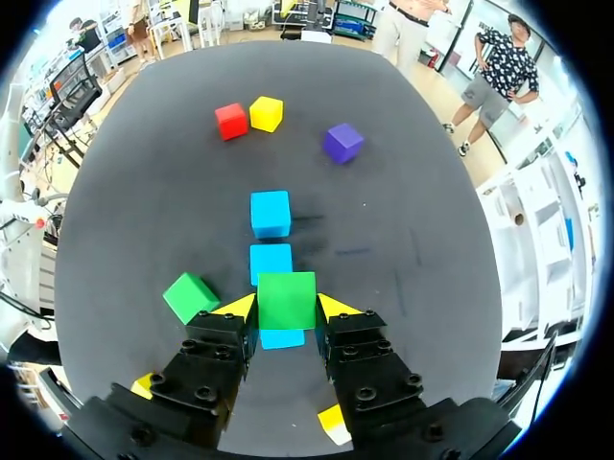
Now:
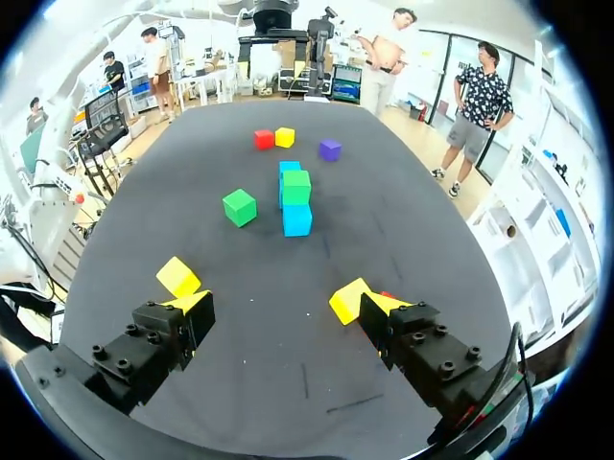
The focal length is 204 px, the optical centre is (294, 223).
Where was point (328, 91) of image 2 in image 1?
[329, 25]
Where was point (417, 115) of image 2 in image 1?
[427, 61]
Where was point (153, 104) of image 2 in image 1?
[132, 53]
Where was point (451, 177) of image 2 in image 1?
[461, 135]
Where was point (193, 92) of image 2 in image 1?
[175, 33]
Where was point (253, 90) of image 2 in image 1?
[243, 24]
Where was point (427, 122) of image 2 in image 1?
[437, 69]
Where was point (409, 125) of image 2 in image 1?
[417, 68]
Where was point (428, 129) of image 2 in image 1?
[437, 77]
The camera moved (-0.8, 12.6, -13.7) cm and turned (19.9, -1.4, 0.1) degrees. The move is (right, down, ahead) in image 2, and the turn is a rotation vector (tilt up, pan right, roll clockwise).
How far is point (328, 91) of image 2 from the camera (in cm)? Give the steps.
Same point in image 1: (329, 25)
Lens distortion: too large to triangulate
Depth by eye ≈ 293.4 cm
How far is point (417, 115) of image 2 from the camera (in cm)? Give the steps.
Same point in image 1: (427, 61)
Lens distortion: too large to triangulate
Depth by eye ≈ 315.2 cm
